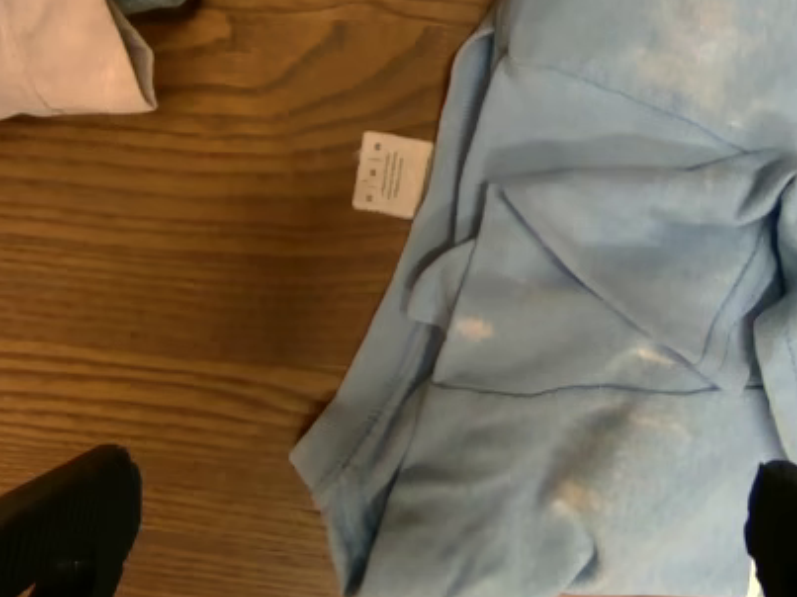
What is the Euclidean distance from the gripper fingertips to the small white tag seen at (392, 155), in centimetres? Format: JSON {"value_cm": 14.1}
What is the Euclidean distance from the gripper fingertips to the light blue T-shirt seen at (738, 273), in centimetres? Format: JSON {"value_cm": 13.8}
